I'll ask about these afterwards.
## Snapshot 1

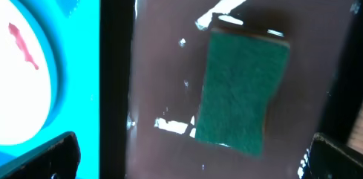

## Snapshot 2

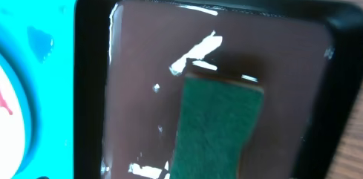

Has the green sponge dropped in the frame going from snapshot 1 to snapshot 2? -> yes
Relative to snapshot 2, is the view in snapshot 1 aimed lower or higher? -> lower
